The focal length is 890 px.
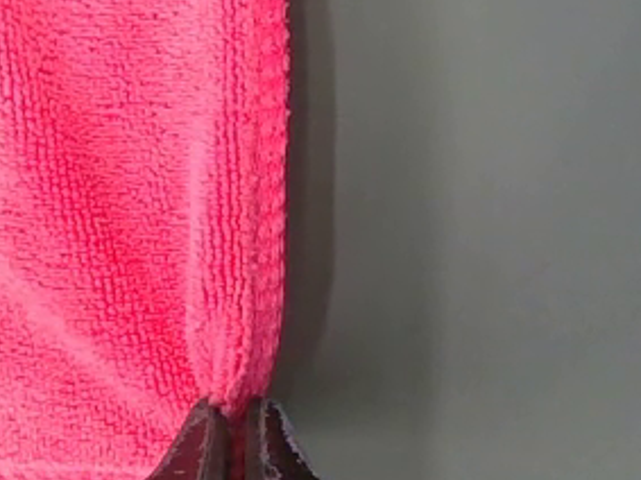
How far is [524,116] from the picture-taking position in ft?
0.446

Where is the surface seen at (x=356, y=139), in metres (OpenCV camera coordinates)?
(0.005, -0.016, 0.140)

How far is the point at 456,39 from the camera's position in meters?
0.135

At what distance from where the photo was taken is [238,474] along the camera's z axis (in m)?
0.108

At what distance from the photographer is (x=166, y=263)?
0.482ft

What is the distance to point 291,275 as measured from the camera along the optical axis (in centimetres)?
14.6

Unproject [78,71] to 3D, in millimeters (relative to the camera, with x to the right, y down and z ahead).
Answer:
(-40, -28, 145)

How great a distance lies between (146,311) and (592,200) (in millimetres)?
73

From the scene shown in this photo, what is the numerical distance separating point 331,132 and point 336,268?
0.071 feet

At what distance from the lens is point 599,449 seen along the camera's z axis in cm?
14.4

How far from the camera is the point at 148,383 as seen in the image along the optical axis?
14.9 cm

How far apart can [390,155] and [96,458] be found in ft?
0.242

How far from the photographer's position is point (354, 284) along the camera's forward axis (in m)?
0.144

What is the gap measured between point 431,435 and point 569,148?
0.051 metres

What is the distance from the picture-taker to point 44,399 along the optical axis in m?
0.153

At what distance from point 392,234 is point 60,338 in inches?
2.34

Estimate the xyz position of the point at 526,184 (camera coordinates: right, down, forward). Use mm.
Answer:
(31, -8, 138)

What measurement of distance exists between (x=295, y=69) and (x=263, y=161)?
15 millimetres
